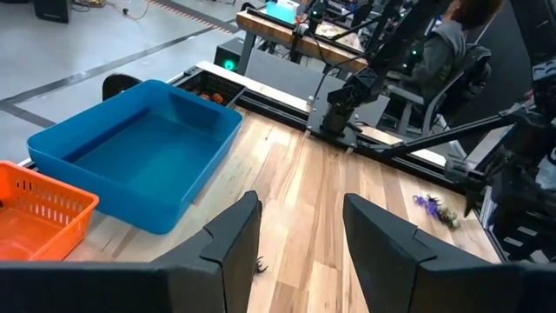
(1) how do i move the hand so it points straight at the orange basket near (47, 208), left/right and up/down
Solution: left 10.5 inches and down 4.0 inches
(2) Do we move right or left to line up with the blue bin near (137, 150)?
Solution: left
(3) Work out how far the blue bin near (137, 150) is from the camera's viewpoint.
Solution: roughly 17.5 inches
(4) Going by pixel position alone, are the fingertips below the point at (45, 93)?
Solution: yes
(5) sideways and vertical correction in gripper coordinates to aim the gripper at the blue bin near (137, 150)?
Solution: left 9.3 inches and down 3.3 inches
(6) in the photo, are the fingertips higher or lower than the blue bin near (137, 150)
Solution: lower
